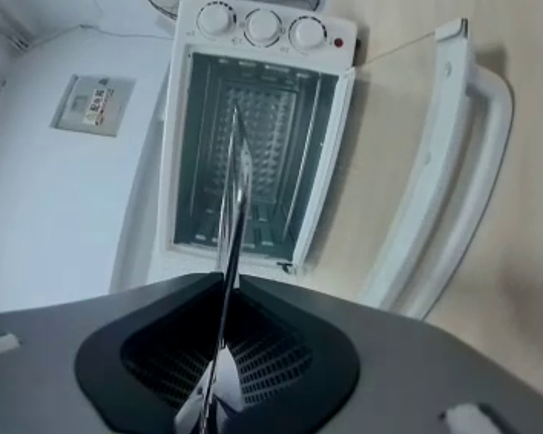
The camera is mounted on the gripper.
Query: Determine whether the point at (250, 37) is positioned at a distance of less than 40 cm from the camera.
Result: Yes
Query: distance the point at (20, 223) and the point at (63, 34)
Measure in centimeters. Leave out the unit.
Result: 156.3
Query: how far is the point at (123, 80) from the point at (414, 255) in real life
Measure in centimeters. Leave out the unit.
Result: 171.4
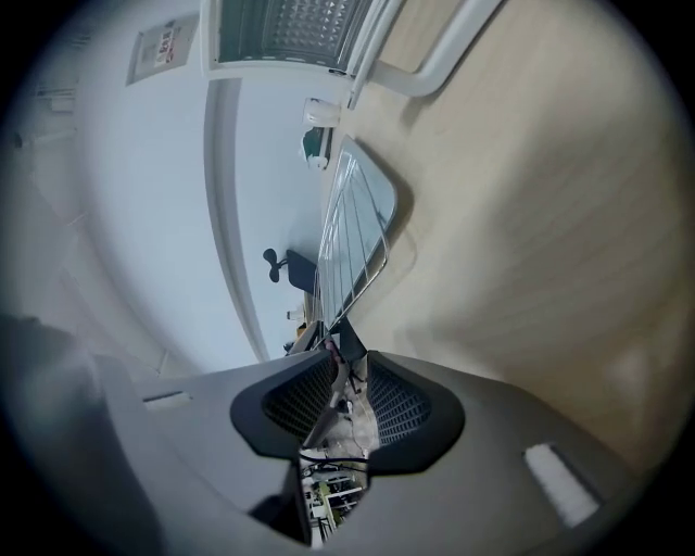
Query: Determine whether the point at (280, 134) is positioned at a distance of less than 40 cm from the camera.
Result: No
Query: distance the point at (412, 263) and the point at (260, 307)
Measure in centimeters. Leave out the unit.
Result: 195.5
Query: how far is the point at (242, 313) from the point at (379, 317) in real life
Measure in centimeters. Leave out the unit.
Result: 195.4
